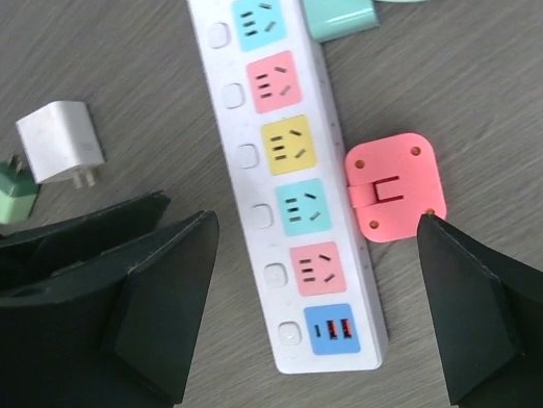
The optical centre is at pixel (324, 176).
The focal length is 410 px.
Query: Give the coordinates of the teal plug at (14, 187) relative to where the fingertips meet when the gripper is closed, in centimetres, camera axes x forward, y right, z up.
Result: 21.0, -27.4, 0.8
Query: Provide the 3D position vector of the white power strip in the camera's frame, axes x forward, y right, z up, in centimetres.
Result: 26.5, -3.8, 6.8
